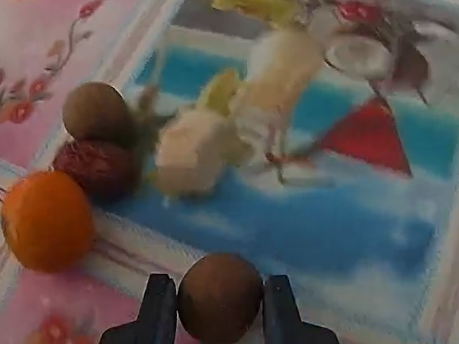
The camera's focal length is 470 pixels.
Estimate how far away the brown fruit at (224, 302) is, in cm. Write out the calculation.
True span ≈ 2.2 cm
Endpoints: (185, 274), (252, 321)
Span in pixels = sqrt((252 - 185)^2 + (321 - 274)^2) = 82 px
Distance = focal length * true span / span in pixels = 470 * 2.2 / 82 = 12.6 cm
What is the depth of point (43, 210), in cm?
12.9
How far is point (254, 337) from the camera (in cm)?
12.8
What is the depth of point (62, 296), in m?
0.144
